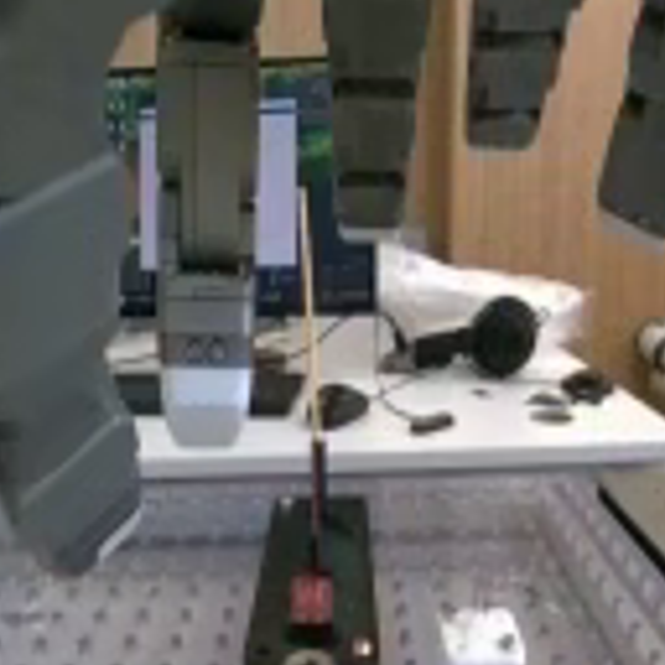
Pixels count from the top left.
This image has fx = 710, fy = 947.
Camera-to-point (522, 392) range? 1089 mm.
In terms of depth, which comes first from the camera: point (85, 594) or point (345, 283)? Point (85, 594).
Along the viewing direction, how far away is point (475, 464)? 877 mm.
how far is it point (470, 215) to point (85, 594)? 2462 mm.
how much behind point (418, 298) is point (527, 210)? 1492 mm.
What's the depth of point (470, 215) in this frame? 2745 mm.
